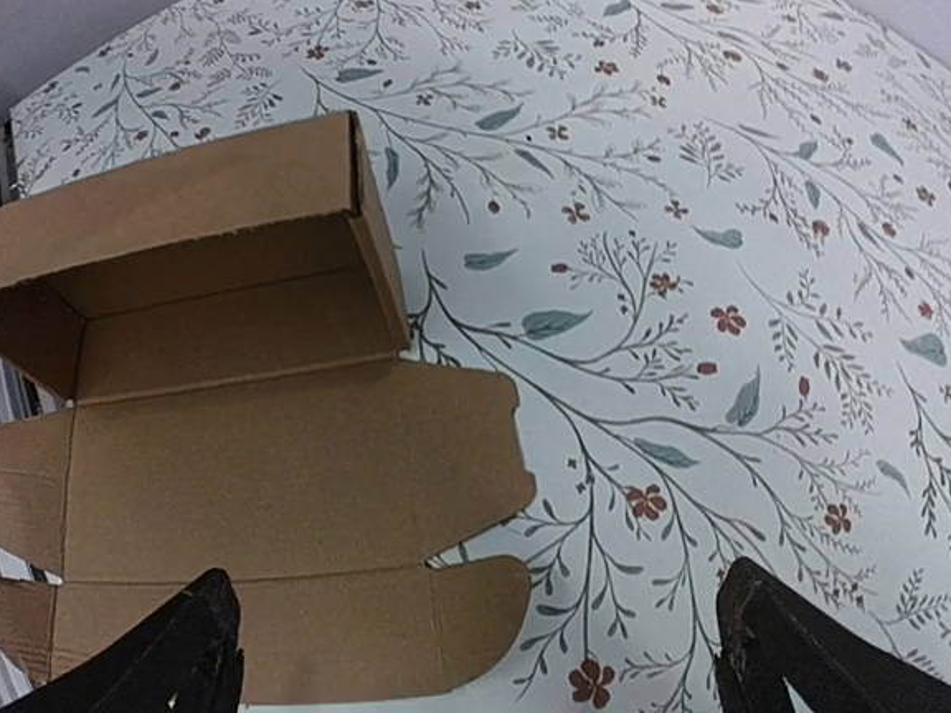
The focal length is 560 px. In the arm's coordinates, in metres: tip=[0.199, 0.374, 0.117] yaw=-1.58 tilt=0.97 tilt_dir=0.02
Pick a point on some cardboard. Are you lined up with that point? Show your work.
Cardboard: at (210, 296)
Spot straight below the gripper: (495, 609)
Offset right in the picture ≈ -0.136 m
Offset up in the picture ≈ 0.142 m
Picture right, in the arm's axes = (cos(yaw), sin(yaw)) = (cos(-1.58), sin(-1.58)) = (-0.009, -1.000)
Picture up, in the arm's axes = (-sin(yaw), cos(yaw)) = (1.000, -0.009)
Move = offset right * picture right + offset up * picture up = -0.136 * (-0.009, -1.000) + 0.142 * (1.000, -0.009) = (0.143, 0.135) m
Goal = tip + move = (0.199, 0.374) + (0.143, 0.135) = (0.342, 0.509) m
Length of the move = sqrt(0.143^2 + 0.135^2) = 0.197 m
Lined up (within 0.02 m)? 0.197 >= 0.02, so no
